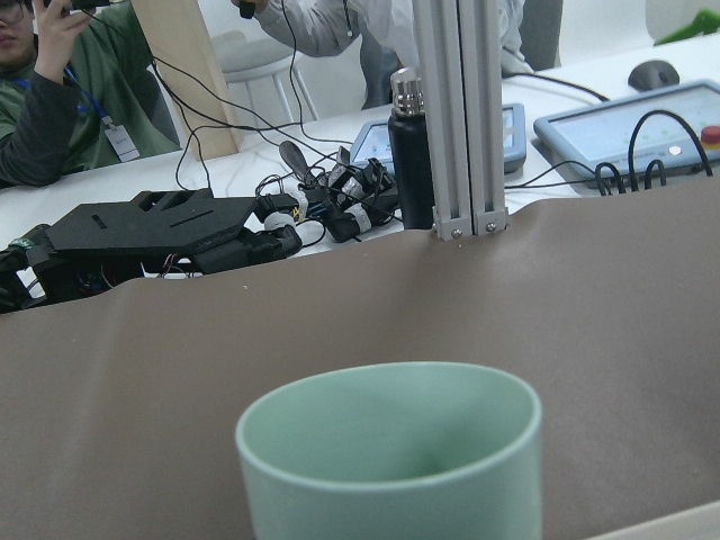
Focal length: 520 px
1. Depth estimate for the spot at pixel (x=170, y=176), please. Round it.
Depth: 106 centimeters.
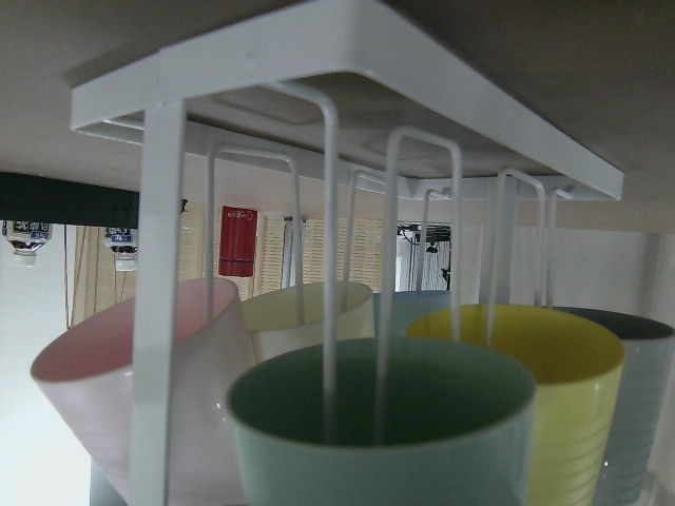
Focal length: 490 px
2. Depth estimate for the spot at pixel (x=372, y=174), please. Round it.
Depth: 28 centimeters.
